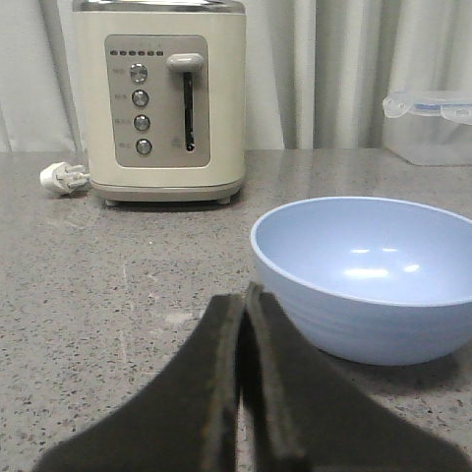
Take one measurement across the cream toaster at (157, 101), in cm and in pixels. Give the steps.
Physical size ≈ 13.9 cm
Endpoints: (84, 101), (244, 101)
Size in the image = 244 − 84 = 160 px
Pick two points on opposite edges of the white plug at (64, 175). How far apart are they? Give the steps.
Physical size ≈ 3.2 cm
Endpoints: (64, 162), (64, 194)
Size in the image = 194 − 162 = 32 px
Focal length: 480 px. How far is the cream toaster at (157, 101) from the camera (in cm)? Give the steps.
Distance = focal length × physical size / size in the image = 480 × 13.9 / 160 = 41.7 cm
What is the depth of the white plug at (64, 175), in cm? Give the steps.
Distance = focal length × physical size / size in the image = 480 × 3.2 / 32 = 48.0 cm
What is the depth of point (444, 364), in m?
0.250
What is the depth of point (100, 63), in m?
0.400
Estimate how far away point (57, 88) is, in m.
0.646
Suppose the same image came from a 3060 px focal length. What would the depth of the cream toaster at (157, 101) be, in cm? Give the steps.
Distance = focal length × physical size / size in the image = 3060 × 13.9 / 160 = 265.8 cm
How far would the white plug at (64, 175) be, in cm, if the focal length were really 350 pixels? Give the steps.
Distance = focal length × physical size / size in the image = 350 × 3.2 / 32 = 35.0 cm
